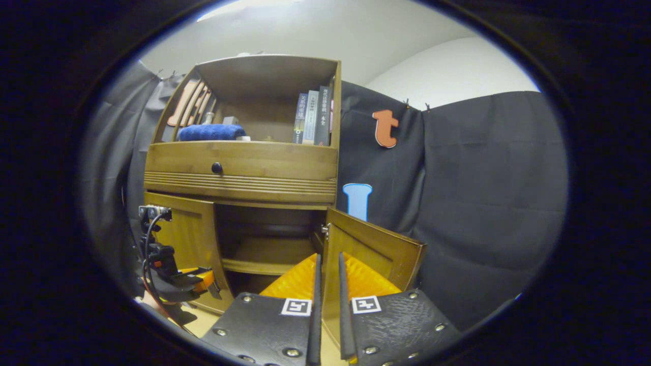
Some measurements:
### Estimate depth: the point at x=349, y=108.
The depth is 76.3 centimetres.

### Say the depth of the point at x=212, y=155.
About 27.6 centimetres.

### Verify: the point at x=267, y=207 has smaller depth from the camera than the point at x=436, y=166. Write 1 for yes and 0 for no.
1

